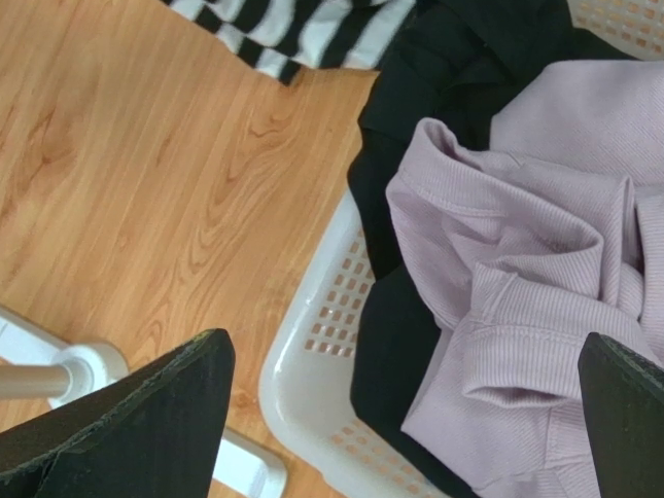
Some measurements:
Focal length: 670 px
deeper of the lilac garment located at (654,246) and pixel (127,48) = Pixel (127,48).
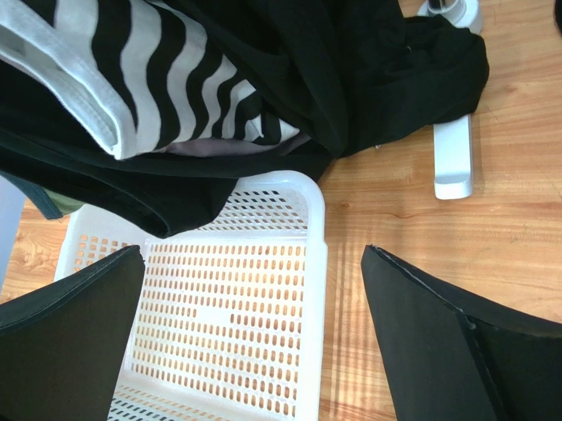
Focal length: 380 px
deeper of pixel (280,56) and the white perforated basket located at (314,263) = The white perforated basket located at (314,263).
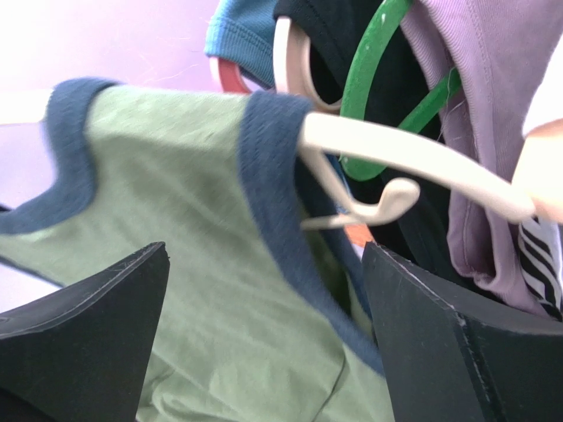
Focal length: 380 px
deeper of pixel (125,326) and pixel (401,251) = Pixel (401,251).
